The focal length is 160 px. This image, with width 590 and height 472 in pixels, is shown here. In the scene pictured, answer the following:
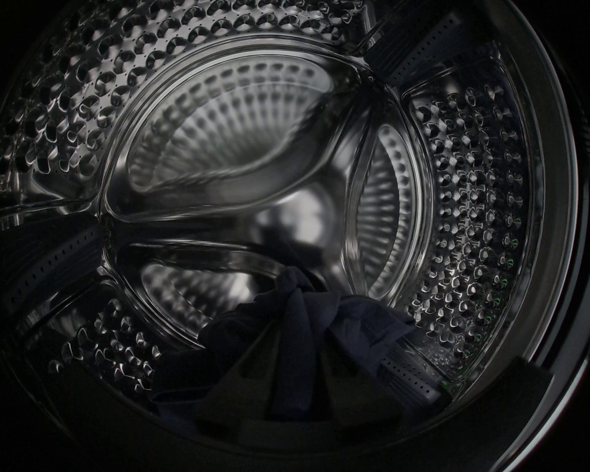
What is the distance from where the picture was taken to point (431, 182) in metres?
0.217

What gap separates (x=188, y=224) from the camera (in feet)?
0.486

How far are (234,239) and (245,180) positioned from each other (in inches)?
2.43

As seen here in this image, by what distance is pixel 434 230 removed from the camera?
23.0 centimetres

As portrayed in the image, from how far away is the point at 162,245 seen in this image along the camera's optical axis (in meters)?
0.150

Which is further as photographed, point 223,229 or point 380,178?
point 380,178

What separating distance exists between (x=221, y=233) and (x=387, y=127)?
276 mm

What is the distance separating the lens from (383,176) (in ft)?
0.721

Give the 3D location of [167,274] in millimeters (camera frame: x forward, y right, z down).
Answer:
(164, -160, 49)

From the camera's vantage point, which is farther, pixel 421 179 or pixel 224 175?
pixel 421 179

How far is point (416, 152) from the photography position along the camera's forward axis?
0.209 m

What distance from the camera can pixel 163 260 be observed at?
0.516 ft

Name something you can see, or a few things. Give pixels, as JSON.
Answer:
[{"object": "dark blue garment", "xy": [295, 332]}, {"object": "drum", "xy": [234, 123]}]

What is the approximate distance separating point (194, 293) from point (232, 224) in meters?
0.115

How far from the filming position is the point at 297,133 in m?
0.148

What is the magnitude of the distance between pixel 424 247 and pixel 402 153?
172 millimetres

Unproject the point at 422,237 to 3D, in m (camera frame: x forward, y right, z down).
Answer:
(0.244, 0.235, 0.004)

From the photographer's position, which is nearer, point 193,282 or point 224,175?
point 224,175
